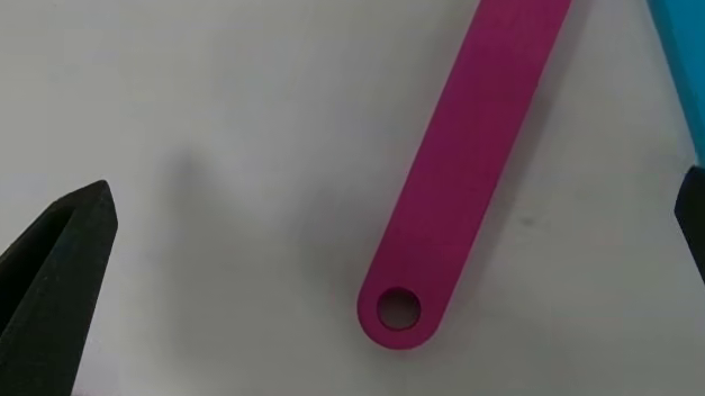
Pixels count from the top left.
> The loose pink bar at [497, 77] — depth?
15.3 cm
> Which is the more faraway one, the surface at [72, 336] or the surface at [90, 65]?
the surface at [90, 65]
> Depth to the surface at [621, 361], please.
15.2 cm
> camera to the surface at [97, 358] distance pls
15.8 cm
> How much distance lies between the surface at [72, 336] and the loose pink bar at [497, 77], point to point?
9.6 cm
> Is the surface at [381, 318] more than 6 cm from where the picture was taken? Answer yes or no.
yes
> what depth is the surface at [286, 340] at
15.6 cm
